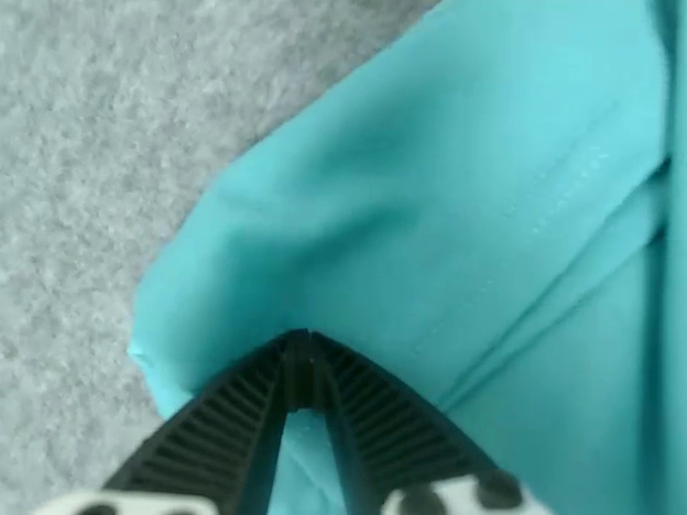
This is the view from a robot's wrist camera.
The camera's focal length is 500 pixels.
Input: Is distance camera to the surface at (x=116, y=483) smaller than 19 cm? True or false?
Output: True.
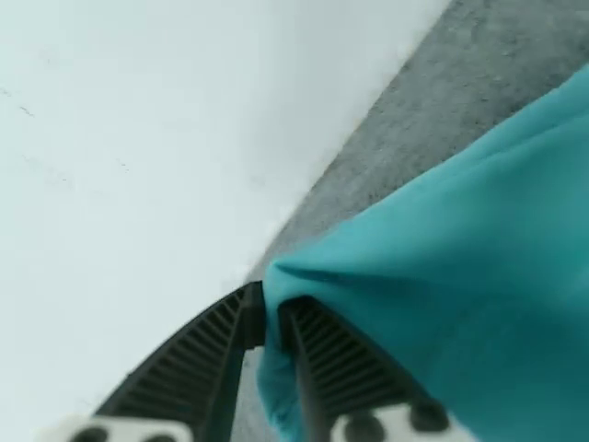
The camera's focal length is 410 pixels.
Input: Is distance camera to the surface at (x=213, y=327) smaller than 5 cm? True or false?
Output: False.
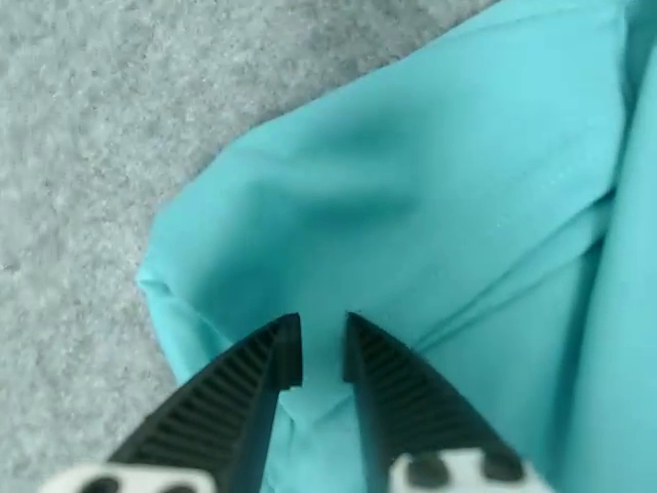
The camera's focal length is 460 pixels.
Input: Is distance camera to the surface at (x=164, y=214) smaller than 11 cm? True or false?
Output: False.
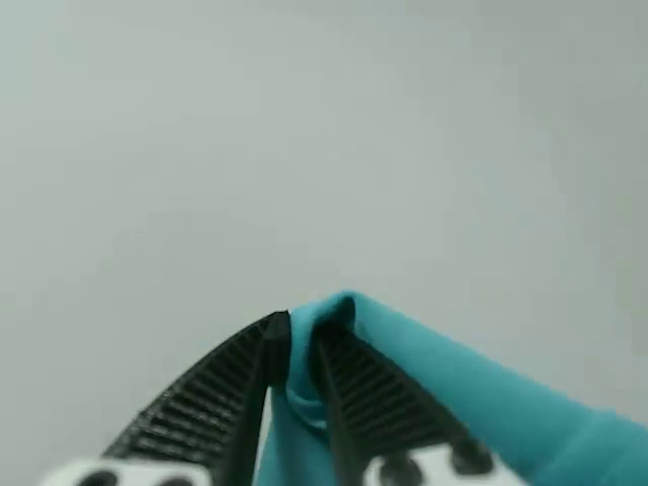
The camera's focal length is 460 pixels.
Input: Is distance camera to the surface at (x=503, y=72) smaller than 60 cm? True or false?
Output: True.
